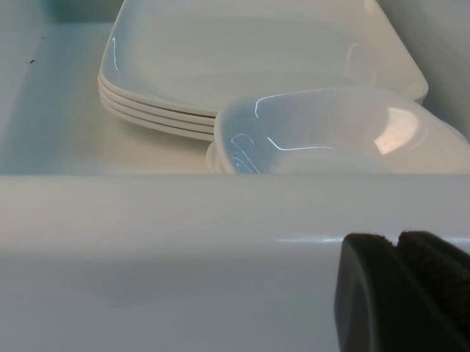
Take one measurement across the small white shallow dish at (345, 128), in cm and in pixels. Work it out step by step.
True size ≈ 12.1 cm
Edge pixels: (216, 129), (454, 130)
Apparent size = √((454 - 216)² + (130 - 129)²) = 238 px
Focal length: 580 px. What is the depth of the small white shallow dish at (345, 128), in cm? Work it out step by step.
Depth = focal length · true size / apparent size = 580 · 12.1 / 238 = 29.5 cm
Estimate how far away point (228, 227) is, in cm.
14.7
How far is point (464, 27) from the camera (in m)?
0.413
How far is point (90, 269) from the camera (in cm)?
14.6
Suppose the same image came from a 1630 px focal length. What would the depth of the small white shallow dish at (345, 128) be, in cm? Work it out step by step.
Depth = focal length · true size / apparent size = 1630 · 12.1 / 238 = 82.9 cm
